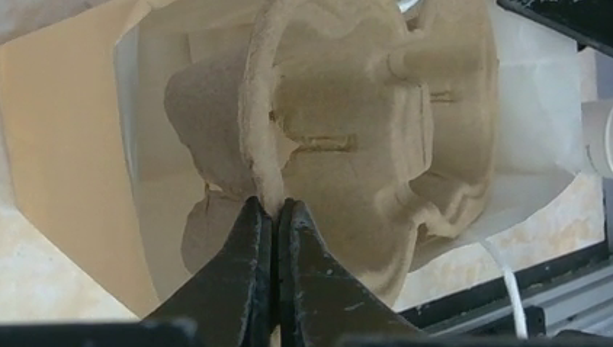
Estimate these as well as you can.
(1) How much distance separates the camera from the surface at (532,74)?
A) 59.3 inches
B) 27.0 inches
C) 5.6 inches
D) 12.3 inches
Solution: D
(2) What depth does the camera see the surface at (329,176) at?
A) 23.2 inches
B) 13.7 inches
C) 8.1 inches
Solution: C
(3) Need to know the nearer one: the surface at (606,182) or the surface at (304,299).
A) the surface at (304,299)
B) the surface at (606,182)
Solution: A
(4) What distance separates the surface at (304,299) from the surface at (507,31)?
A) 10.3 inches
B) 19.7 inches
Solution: A
